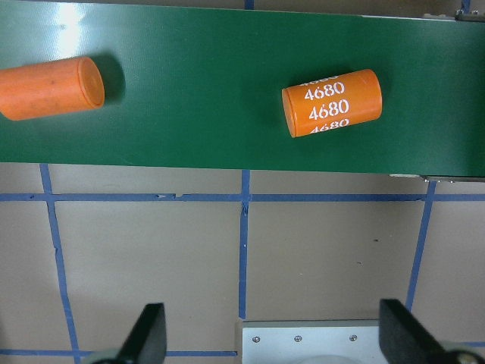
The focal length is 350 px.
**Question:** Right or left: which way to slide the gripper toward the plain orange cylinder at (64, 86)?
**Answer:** Left, judging by the image.

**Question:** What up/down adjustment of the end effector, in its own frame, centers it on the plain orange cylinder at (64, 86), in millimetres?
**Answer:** The gripper should go 122 millimetres up.

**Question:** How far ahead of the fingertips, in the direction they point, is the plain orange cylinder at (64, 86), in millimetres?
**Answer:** Looks like 153 millimetres.

